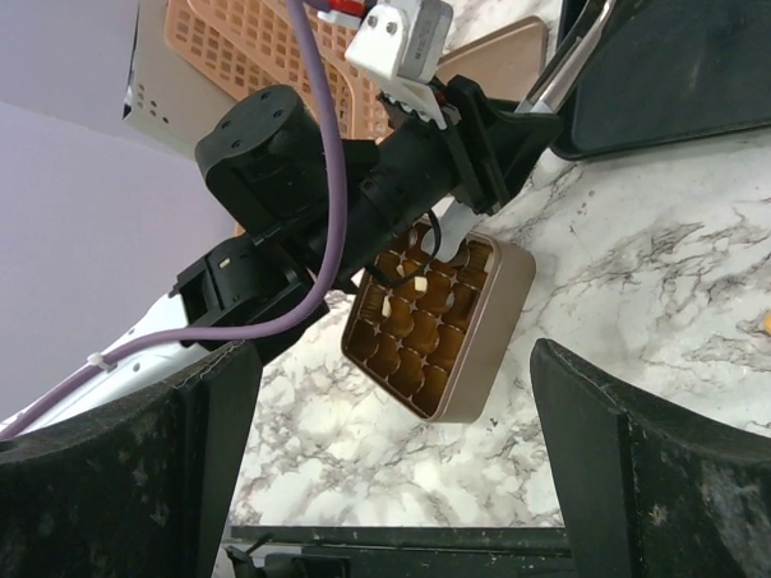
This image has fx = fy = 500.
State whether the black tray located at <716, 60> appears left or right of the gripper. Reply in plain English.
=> From the hand's current position, the black tray is to the right.
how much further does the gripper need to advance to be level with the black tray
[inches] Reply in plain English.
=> In the pointing direction, the distance still to close between the jaws and the black tray is 11.9 inches.
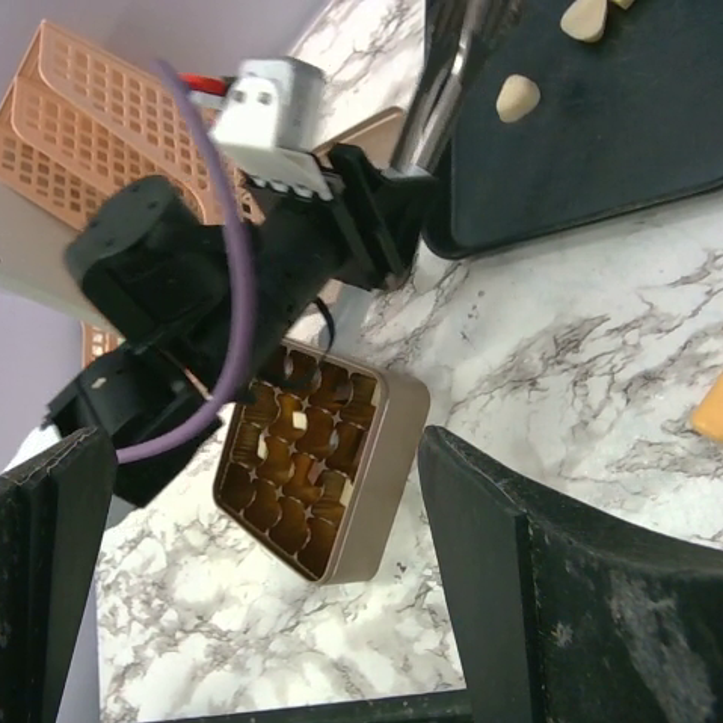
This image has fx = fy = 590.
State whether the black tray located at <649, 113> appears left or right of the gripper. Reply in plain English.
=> From the hand's current position, the black tray is to the right.
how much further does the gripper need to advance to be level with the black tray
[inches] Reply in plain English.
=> In the pointing direction, the distance still to close between the jaws and the black tray is 11.8 inches.
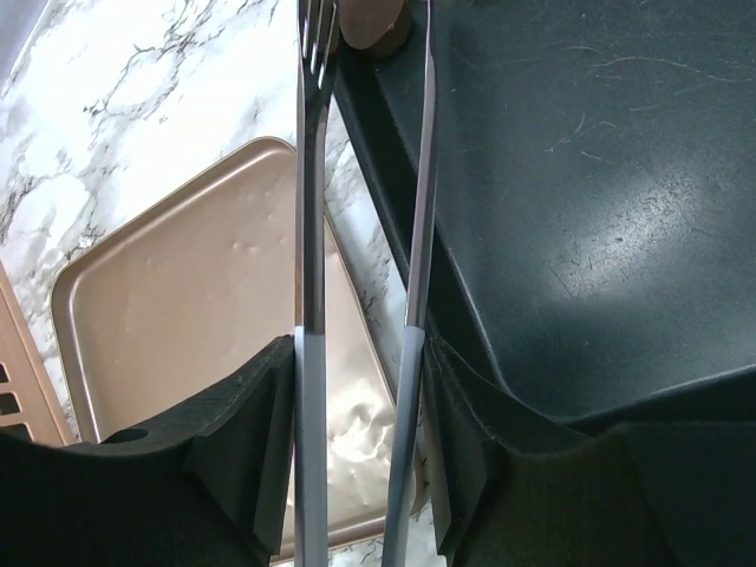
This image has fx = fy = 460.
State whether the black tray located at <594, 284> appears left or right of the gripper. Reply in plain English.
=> From the hand's current position, the black tray located at <594, 284> is to the right.
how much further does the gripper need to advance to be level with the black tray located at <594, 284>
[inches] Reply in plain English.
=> In the pointing direction, the distance still to close between the jaws and the black tray located at <594, 284> is 1.1 inches.
